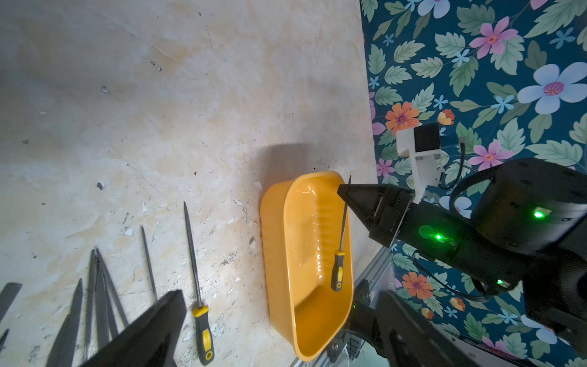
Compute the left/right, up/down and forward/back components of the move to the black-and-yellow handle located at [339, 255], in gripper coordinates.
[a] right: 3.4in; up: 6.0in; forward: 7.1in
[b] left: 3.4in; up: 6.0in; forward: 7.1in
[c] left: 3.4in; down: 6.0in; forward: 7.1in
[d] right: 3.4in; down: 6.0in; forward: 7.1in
[d] right: 3.4in; down: 6.0in; forward: 7.1in
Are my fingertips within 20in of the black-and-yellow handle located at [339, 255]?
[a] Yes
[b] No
[a] Yes
